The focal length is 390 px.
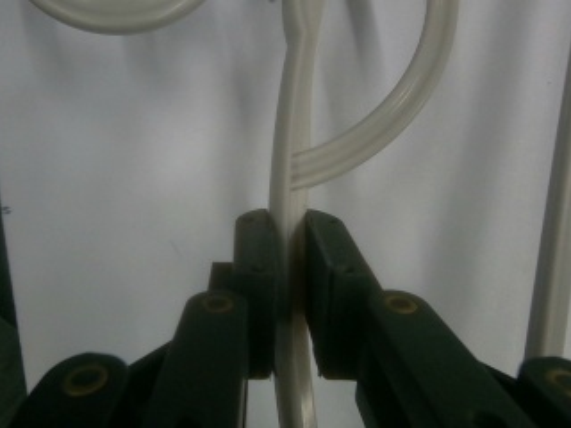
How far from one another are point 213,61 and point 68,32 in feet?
0.185

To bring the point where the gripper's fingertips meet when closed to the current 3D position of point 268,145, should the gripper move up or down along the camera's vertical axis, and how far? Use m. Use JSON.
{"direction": "up", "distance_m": 0.033}

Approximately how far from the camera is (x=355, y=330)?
7.4 centimetres

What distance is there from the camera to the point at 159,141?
0.144 metres

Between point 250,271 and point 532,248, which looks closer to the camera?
point 250,271

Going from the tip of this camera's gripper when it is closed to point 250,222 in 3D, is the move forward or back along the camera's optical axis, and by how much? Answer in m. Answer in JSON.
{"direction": "back", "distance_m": 0.023}

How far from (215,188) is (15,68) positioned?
8.9 centimetres

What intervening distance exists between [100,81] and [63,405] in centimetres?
13.0

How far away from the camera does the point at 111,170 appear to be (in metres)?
0.141

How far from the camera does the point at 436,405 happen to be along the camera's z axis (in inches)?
1.92

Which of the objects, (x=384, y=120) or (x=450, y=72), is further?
(x=450, y=72)

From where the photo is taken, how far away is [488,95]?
0.537 feet

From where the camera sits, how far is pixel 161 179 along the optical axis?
0.471 feet

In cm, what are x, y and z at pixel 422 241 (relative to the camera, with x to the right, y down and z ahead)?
(5.3, 1.1, 15.7)

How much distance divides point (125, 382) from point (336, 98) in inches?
5.18

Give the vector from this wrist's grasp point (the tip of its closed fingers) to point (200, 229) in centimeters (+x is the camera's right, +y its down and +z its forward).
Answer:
(-3.0, -0.1, 3.2)

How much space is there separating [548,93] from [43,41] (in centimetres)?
20.1

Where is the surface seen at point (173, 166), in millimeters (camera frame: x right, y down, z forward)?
(-43, -18, 145)

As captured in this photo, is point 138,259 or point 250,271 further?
point 138,259

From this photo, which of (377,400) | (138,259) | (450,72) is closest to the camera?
(377,400)

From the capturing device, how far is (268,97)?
0.151 m

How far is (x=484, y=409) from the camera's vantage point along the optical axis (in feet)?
0.161

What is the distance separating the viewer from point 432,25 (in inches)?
4.05

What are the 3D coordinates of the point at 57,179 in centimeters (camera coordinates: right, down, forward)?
(-8.5, -1.3, 13.8)

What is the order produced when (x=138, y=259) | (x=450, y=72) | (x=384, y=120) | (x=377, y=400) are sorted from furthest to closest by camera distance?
(x=450, y=72), (x=138, y=259), (x=384, y=120), (x=377, y=400)

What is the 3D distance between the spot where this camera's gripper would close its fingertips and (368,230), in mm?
53
